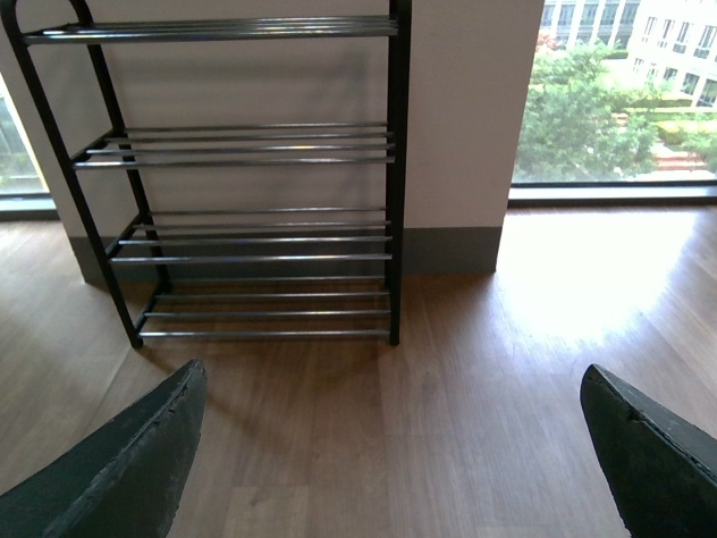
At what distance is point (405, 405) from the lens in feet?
2.321

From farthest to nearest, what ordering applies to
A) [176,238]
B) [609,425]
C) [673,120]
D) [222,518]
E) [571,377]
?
1. [673,120]
2. [176,238]
3. [571,377]
4. [222,518]
5. [609,425]

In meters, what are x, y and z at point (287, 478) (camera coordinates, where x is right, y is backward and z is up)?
(-0.097, -0.610, -0.286)

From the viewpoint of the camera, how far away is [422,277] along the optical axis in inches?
39.85

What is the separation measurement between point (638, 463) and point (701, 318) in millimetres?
1021

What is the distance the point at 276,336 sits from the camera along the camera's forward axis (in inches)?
32.77

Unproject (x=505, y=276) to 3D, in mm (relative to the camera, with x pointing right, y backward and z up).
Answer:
(330, -1016, -17)

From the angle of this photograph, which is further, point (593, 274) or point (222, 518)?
point (593, 274)

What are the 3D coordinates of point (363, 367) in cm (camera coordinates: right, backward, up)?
(0.9, -77.8, -17.0)

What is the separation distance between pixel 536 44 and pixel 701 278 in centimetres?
66.4

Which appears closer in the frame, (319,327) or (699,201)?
(319,327)

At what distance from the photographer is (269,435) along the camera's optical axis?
2.185ft

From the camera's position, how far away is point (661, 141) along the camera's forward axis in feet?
4.222

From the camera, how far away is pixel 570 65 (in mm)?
1177

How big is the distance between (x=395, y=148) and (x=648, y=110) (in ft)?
3.372

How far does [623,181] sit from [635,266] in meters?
0.415

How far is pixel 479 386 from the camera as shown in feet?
2.421

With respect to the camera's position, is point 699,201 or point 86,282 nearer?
point 86,282

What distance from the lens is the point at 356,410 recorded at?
70.3 cm

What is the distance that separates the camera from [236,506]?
57.7 centimetres

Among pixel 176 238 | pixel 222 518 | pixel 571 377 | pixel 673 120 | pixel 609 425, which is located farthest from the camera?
pixel 673 120

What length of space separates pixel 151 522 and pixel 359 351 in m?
0.743

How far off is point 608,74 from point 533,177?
12.49 inches
